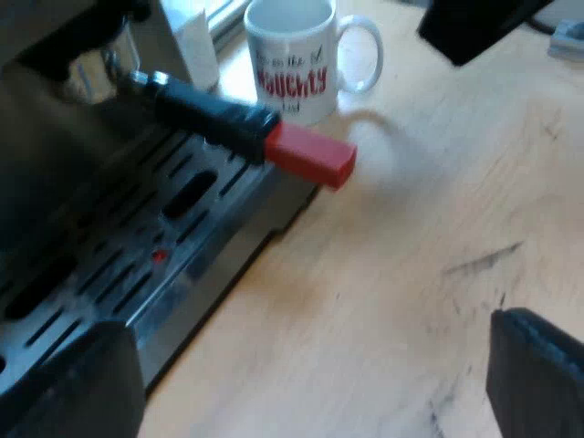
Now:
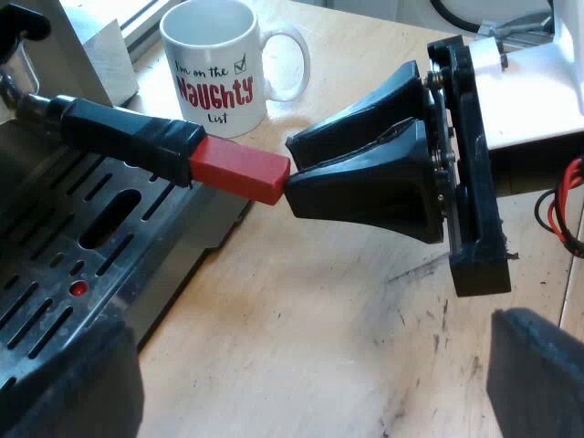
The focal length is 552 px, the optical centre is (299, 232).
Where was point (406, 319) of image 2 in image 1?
[461, 310]
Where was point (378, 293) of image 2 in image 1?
[435, 282]
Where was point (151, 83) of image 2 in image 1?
[232, 73]
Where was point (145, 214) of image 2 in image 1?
[220, 192]
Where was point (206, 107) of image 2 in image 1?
[281, 95]
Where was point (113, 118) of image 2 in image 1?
[201, 99]
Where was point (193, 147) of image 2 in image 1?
[269, 129]
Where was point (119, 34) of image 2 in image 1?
[206, 24]
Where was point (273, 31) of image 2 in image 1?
[349, 23]
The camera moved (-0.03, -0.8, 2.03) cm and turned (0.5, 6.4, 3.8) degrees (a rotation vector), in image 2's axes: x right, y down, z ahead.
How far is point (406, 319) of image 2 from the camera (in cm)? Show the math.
Match in image 1: (461, 310)
Lens distortion: small
Corrected for the turn = (461, 310) rotated by (-0.5, -6.4, -3.8) degrees = (401, 304)
Shift in y = 304 - 319 = -15 px
Pixels from centre = 304 - 232 = 72 px
Depth = (focal length * move down - pixels from centre * move ahead) / shift = (552 * (-0.8) - 72 * 2.03) / (-15) = (-441.6 - 146.16) / (-15) = -587.76 / (-15) = 39.2 cm
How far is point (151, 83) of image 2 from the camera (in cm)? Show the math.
Match in image 1: (232, 73)
Lens distortion: small
Corrected for the turn = (232, 73) rotated by (-0.5, -6.4, -3.8) degrees = (158, 82)
Shift in x = 158 - 151 = 7 px, too small to triangulate
Depth by eye: about 56.8 cm
